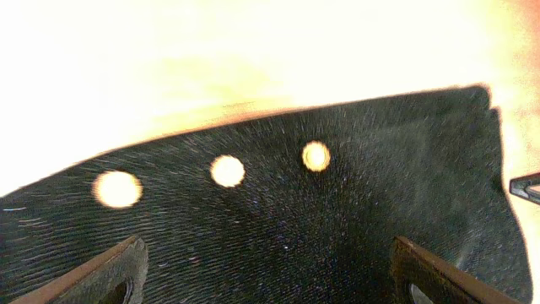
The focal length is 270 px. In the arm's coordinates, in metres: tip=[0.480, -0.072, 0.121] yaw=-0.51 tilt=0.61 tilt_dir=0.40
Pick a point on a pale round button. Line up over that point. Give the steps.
Pale round button: pixel (228, 172)
Spot straight below the gripper: (206, 198)
Gap right in the image ≈ 0.017 m
Gap up in the image ≈ 0.020 m
Image right, in the arm's axes = (cos(yaw), sin(yaw)) = (cos(-0.51), sin(-0.51)) = (0.873, -0.488)
Image up, in the arm's axes = (-sin(yaw), cos(yaw)) = (0.488, 0.873)
Move = gap right × image right + gap up × image up = 0.017 × (0.873, -0.488) + 0.020 × (0.488, 0.873) = (0.025, 0.009) m
Target = tip + move = (0.480, -0.072) + (0.025, 0.009) = (0.505, -0.063) m
Length of the move = √(0.025² + 0.009²) = 0.027 m
Already lined up (within 0.02 m)? 0.027 ≥ 0.02, so no
